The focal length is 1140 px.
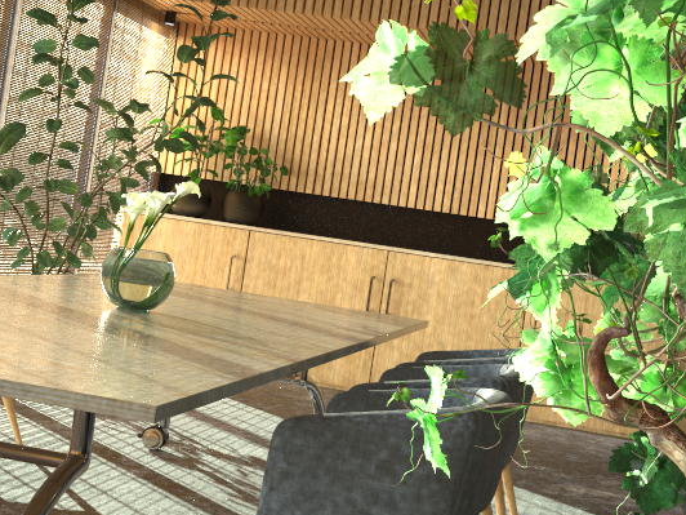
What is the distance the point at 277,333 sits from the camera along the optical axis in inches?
178

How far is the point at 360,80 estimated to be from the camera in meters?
0.89

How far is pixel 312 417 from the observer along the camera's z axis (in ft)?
10.6

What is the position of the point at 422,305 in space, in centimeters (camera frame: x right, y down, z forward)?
(67, 40, 967)

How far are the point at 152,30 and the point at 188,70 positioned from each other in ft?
2.14

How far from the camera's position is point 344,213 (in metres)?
10.7

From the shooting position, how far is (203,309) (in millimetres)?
5157

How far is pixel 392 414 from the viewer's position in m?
3.22

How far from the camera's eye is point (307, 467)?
325 centimetres

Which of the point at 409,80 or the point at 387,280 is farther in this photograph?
the point at 387,280

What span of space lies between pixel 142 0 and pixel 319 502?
7.48 meters

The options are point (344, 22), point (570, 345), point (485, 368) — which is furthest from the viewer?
point (344, 22)

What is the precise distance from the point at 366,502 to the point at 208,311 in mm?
1993

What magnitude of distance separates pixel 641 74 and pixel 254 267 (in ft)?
30.1

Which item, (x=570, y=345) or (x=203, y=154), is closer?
(x=570, y=345)

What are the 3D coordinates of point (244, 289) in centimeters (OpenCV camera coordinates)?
(-85, 28, 1002)

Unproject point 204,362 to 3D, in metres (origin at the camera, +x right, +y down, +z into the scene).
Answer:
(-0.40, 0.30, 3.40)

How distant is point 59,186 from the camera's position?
905cm

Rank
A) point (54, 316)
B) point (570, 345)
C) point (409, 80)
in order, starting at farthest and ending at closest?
point (54, 316), point (570, 345), point (409, 80)

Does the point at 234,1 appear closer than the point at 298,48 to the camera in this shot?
Yes

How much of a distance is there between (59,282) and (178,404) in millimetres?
3010

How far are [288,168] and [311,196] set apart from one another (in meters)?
0.36

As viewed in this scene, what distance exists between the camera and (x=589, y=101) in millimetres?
903
